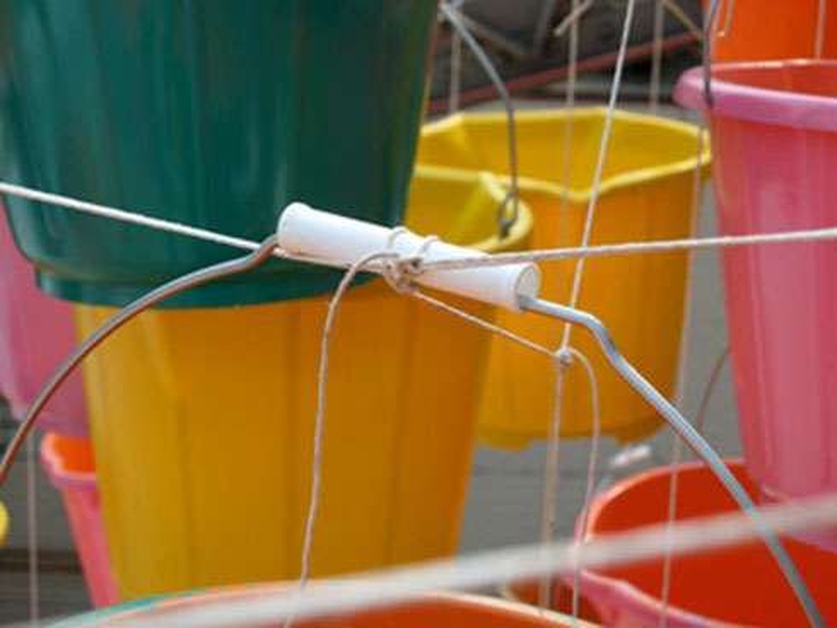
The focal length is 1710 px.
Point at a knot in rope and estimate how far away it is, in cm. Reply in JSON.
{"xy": [405, 263], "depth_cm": 71.1}
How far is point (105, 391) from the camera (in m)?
0.996
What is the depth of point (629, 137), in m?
1.455
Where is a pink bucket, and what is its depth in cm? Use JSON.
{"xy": [82, 511], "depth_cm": 132.5}
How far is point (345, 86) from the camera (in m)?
0.882
